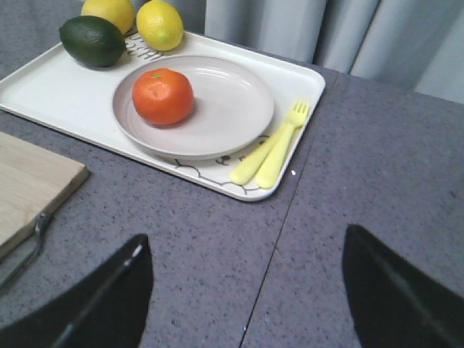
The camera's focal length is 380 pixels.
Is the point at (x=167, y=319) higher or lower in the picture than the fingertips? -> Lower
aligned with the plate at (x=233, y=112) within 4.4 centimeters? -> No
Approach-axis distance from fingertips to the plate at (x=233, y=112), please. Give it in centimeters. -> About 39.6 centimeters
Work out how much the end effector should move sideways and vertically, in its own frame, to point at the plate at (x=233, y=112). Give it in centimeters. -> 1.5 centimeters to the left, 5.4 centimeters down
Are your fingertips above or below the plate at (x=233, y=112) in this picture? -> Below
